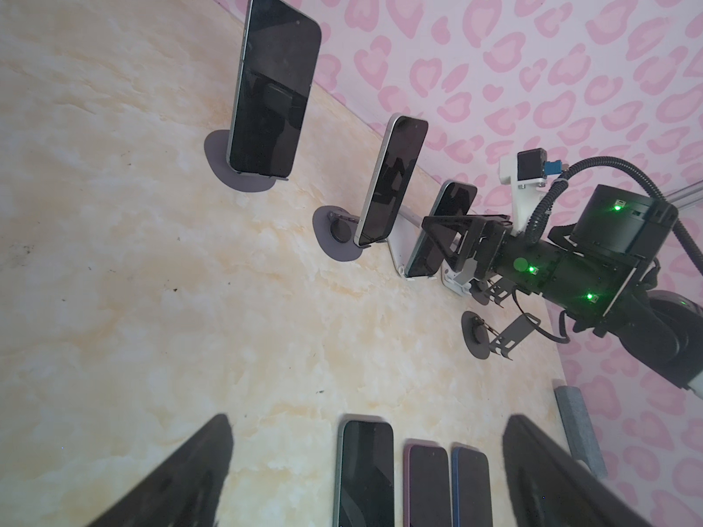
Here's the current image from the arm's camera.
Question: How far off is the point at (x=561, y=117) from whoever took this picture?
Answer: 22.0 inches

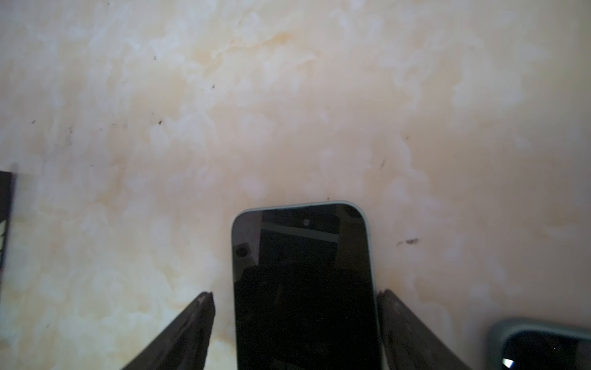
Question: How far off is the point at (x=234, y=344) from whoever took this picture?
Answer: 4.6 inches

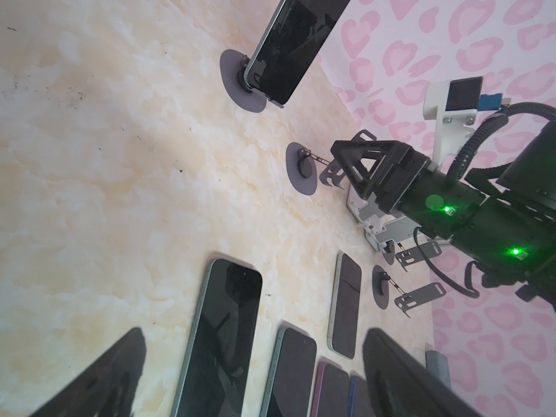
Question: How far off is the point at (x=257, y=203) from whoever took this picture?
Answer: 11.8 inches

